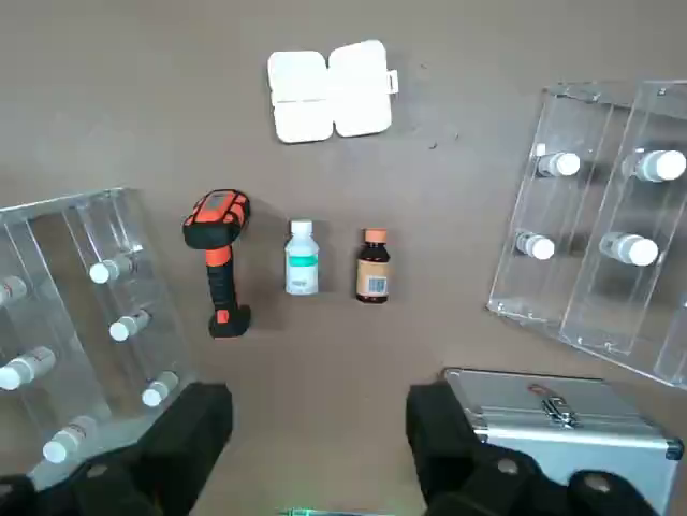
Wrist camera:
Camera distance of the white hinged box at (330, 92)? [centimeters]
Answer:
53.3
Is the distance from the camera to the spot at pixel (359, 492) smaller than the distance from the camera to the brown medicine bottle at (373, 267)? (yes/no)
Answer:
No
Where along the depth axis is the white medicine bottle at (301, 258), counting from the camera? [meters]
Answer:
0.553
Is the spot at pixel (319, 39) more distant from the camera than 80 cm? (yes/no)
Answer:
No
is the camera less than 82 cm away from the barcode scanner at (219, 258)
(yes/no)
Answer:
Yes
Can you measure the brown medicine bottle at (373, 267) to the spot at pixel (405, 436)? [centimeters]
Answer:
29.0
